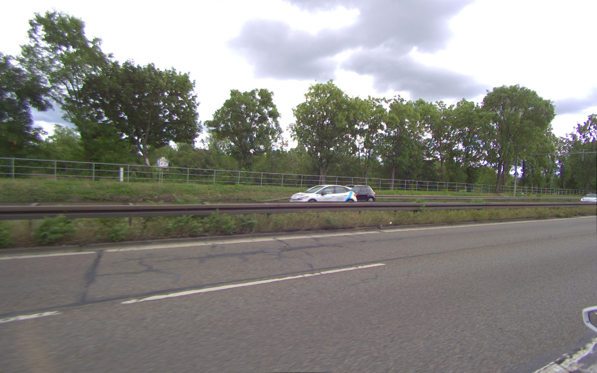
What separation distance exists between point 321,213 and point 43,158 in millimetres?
23042

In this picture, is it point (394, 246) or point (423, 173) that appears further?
point (423, 173)

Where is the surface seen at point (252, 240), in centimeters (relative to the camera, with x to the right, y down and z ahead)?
(-127, 130, 802)

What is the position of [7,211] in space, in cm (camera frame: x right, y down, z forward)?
(-630, 47, 658)

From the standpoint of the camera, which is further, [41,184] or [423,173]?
[423,173]

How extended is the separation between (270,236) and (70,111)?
78.8ft

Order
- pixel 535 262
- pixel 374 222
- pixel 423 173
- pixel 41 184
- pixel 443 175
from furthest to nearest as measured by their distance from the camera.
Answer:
pixel 443 175, pixel 423 173, pixel 41 184, pixel 374 222, pixel 535 262

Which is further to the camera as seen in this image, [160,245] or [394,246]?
[394,246]

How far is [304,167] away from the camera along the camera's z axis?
40257 millimetres

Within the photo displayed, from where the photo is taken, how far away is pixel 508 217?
630 inches

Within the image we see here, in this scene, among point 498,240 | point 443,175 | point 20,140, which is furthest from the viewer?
point 443,175

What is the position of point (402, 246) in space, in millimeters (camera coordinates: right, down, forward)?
(2624, 1420, 7908)

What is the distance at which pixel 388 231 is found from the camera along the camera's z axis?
10.3 meters

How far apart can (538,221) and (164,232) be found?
16.6 meters

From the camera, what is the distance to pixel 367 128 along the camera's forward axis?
3722 centimetres

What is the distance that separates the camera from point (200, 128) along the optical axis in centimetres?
2943

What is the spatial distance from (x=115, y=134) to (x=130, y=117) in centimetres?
382

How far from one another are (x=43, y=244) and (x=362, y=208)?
941cm

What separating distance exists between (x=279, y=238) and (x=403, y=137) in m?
34.8

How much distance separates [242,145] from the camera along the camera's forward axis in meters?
28.5

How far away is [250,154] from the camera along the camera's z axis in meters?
30.8

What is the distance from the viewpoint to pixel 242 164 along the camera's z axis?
2960 centimetres

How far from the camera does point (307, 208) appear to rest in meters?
10.3
